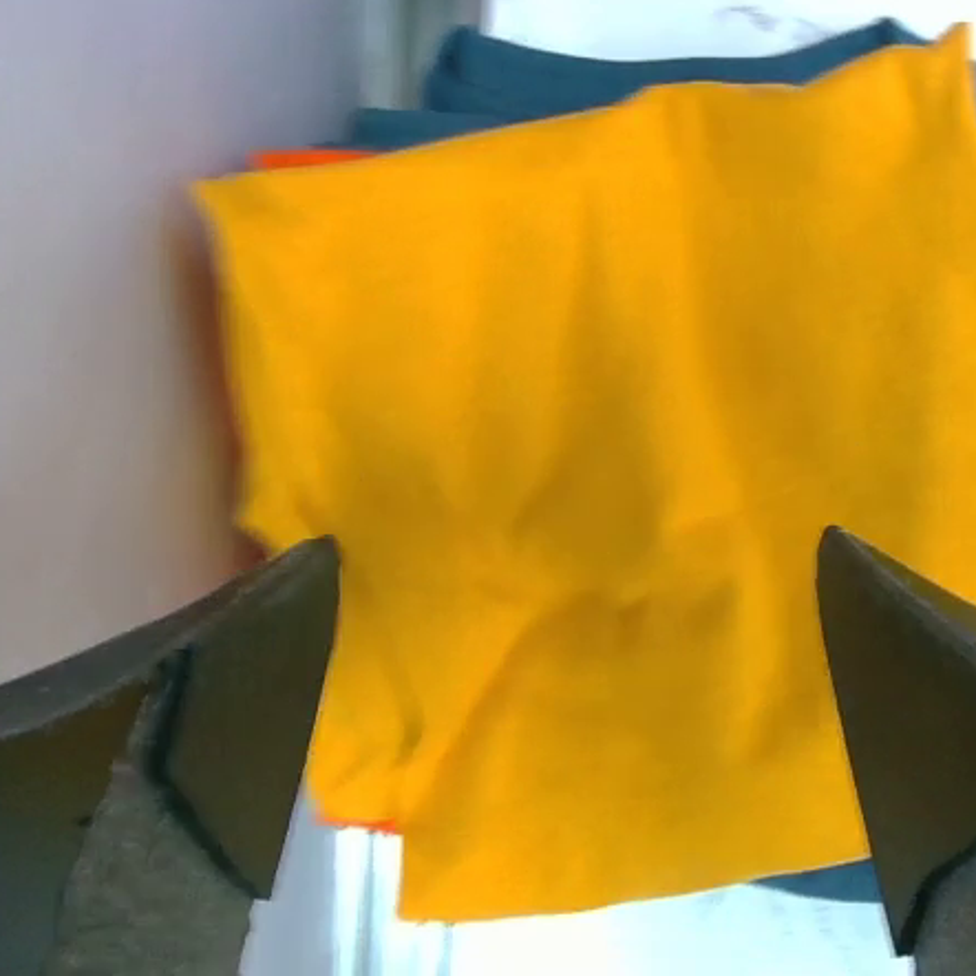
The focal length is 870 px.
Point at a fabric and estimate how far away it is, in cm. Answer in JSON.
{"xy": [486, 82], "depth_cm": 30.9}
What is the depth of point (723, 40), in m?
0.311
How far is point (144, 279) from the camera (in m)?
0.191
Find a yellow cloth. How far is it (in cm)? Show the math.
Pixel: (579, 367)
Opposite edges: (619, 107), (769, 874)
Size in pixels = sqrt((769 - 619)^2 + (874 - 107)^2) = 782 px
Real size: about 20.3 cm
Distance from the camera = focal length * real size / size in pixels = 870 * 20.3 / 782 = 22.6 cm
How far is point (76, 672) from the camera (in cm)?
8.8
